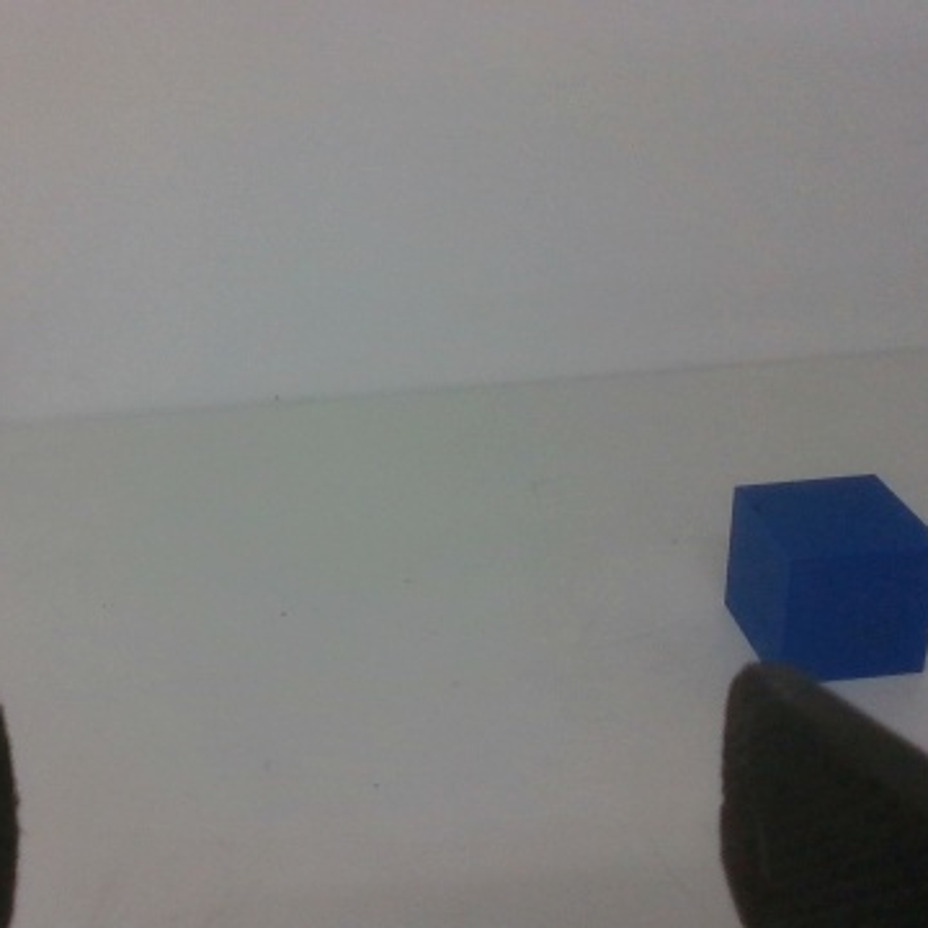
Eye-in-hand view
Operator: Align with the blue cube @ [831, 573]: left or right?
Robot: right
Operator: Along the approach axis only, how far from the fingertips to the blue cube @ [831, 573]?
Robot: 0.236 meters
